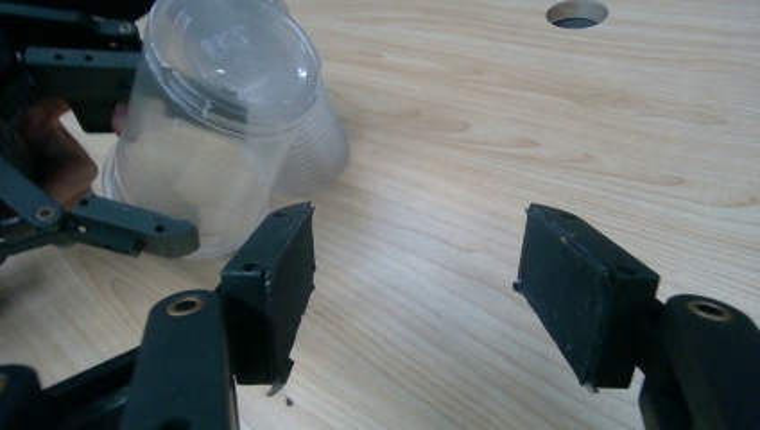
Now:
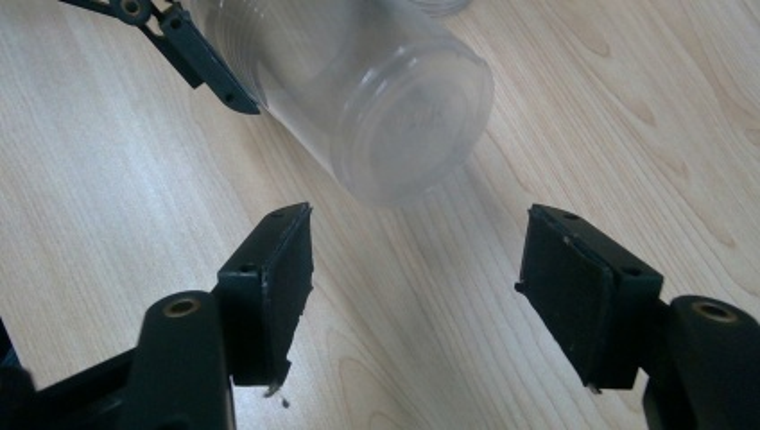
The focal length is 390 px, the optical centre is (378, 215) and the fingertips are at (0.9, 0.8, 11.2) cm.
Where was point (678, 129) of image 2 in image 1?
[559, 135]
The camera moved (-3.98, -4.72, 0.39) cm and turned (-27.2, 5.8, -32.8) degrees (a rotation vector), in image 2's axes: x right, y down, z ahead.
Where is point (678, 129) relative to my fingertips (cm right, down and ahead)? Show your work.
In image 1: (559, 135)
Lens distortion: small
Without the rotation = (559, 135) rotated by (27.2, -5.8, 32.8) degrees = (609, 52)
Parallax in y = 52 - 129 = -77 px
Pixels from centre = 52 - 215 = -163 px
Depth = (focal length * move down - pixels from centre * move ahead) / parallax = (390 * (-4.72) - (-163) * 0.39) / (-77) = (-1840.8 - (-63.57)) / (-77) = -1777.23 / (-77) = 23.1 cm
Right of the camera ~ 18.0 cm
Down from the camera ~ -5.1 cm
Offset = (right, down, depth) - fingertips = (18.0, -5.1, 23.1) - (0.9, 0.8, 11.2) = (17.1, -5.9, 11.9) cm
Is that point where the fingertips would close? no
